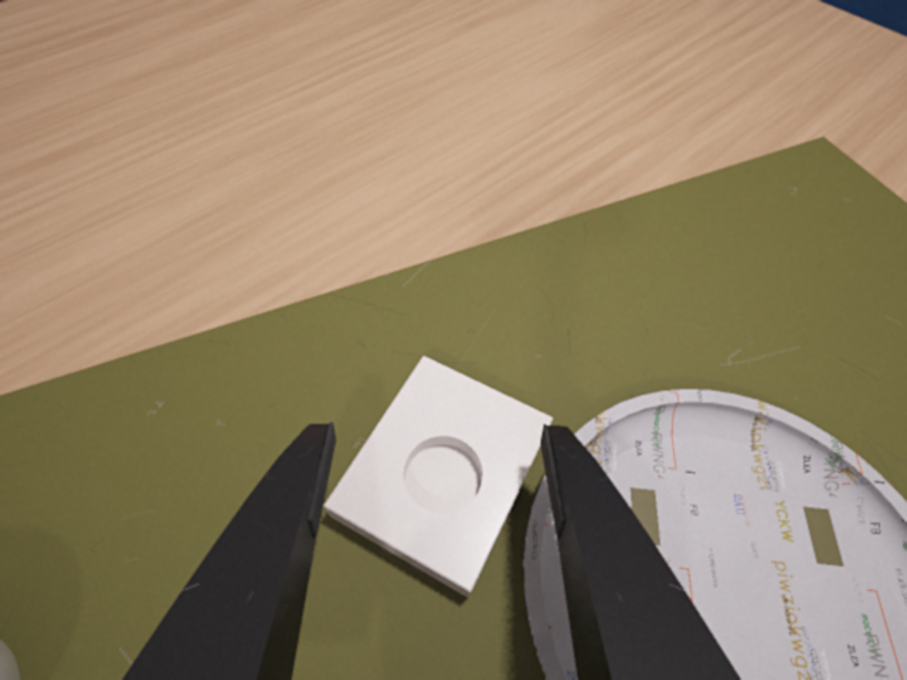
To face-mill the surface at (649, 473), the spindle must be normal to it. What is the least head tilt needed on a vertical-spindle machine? 0 deg.
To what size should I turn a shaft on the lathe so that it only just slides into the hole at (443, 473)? 1 inch.
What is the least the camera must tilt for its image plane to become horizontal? 33 deg.
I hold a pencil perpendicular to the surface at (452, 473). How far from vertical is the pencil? 0 deg.
